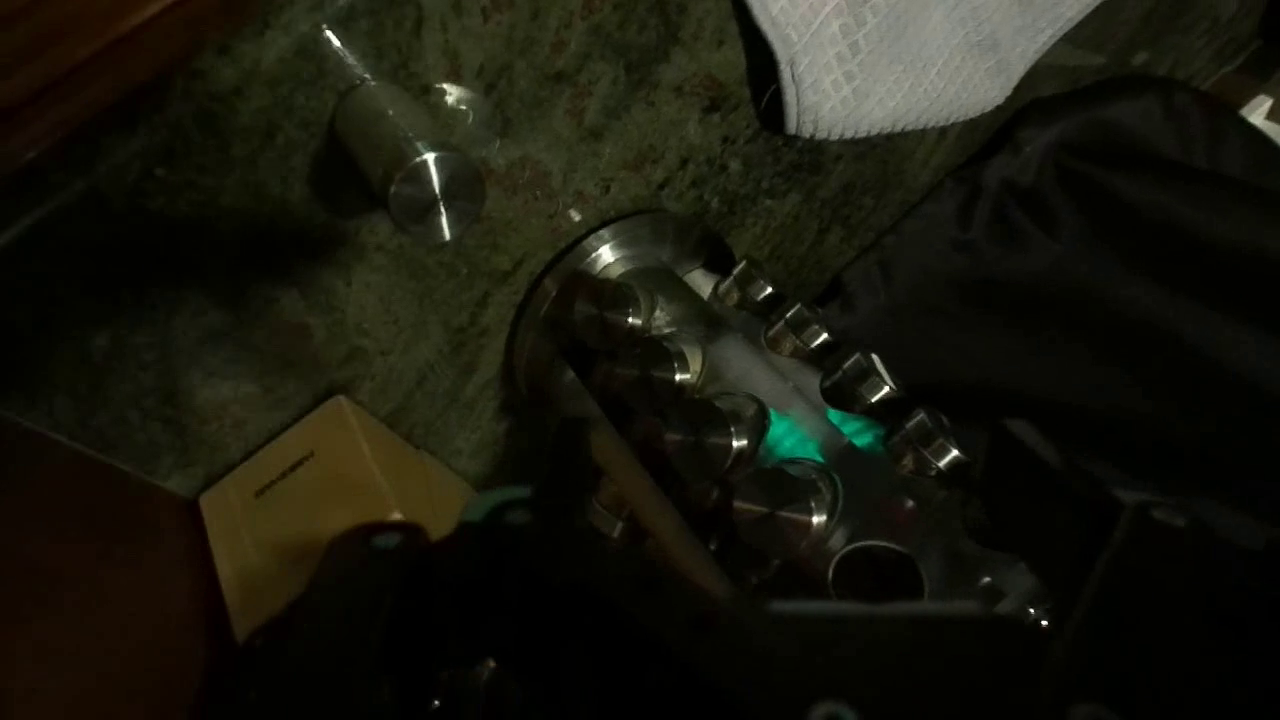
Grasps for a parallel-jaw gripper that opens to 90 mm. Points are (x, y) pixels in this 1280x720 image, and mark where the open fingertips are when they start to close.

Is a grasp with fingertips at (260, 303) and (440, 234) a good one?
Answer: No

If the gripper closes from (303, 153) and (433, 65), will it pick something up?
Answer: No

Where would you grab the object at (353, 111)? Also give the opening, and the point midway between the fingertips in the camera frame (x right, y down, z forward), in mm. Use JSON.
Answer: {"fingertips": [[358, 214], [475, 130]], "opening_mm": 66, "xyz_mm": [-106, -88, 340]}

